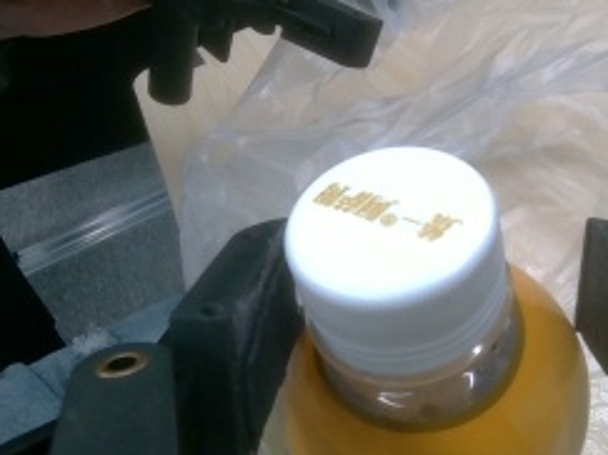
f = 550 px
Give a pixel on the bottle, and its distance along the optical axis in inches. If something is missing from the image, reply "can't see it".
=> x=424, y=361, 3 inches
